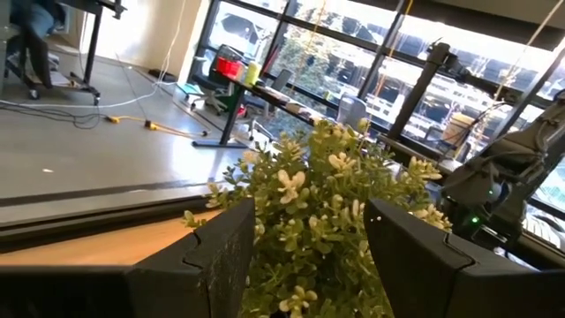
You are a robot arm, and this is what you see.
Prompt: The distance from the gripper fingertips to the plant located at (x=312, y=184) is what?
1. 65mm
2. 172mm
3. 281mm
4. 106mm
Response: 1

